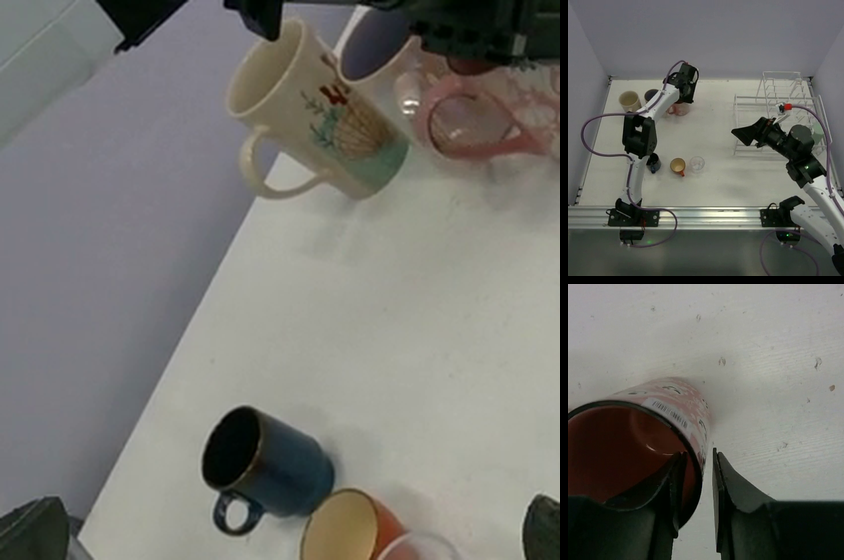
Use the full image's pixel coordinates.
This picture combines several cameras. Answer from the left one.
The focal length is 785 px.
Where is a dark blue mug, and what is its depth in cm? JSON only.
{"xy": [269, 465], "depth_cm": 52.4}
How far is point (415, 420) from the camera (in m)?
0.536
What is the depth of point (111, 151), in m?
0.785
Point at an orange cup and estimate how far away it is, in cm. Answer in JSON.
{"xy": [344, 549], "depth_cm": 46.2}
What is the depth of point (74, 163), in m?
0.768
